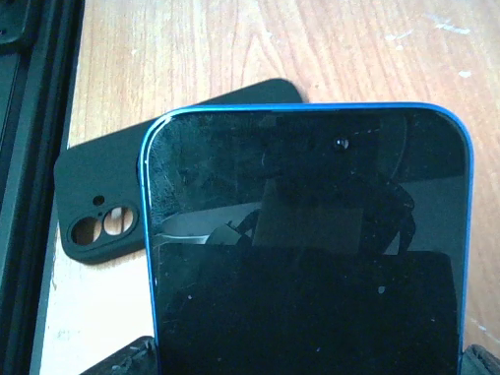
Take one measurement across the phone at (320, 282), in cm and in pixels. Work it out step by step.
True size ~ 7.1 cm
Opposite edges: (151, 283), (465, 282)
Size in pixels = sqrt((465 - 151)**2 + (283 - 282)**2) = 314 px
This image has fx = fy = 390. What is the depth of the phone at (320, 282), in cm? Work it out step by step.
Distance from the camera = focal length * true size / size in pixels = 390 * 7.1 / 314 = 8.8 cm
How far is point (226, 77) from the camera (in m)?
0.250
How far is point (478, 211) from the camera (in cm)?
20.2
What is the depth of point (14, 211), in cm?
22.3
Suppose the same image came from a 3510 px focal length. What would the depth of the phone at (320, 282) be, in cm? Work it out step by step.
Distance from the camera = focal length * true size / size in pixels = 3510 * 7.1 / 314 = 79.4 cm
